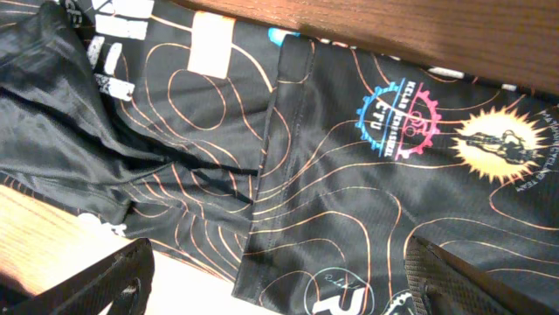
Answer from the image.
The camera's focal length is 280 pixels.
The surface at 235,22 is how far from the camera?
17.3 centimeters
What's the depth of the shirt at pixel 350,175 in this frame?
16.4 centimeters
i need the depth for the surface at 403,150
15.4 centimeters
